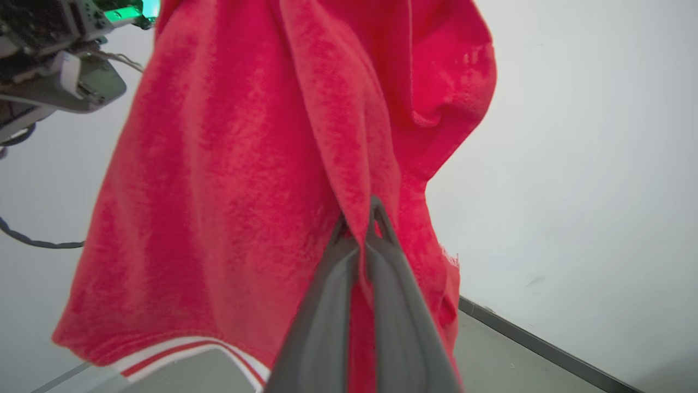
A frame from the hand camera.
The spot at pixel [536, 148] sits 434 mm from the camera.
Of the spot at pixel [542, 42] and the spot at pixel [486, 160], the one farther from the camera is the spot at pixel [486, 160].
The estimated depth of the spot at pixel [581, 18] from the camera is 342 mm.
